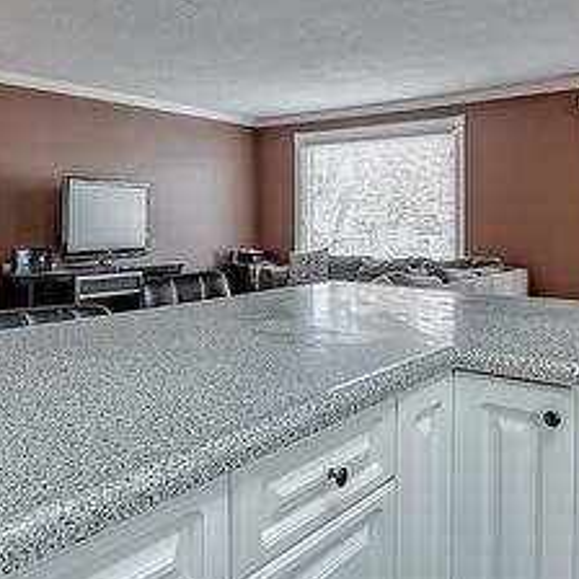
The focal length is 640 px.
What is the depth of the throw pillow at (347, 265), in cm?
618.0
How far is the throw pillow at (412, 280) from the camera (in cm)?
442.4
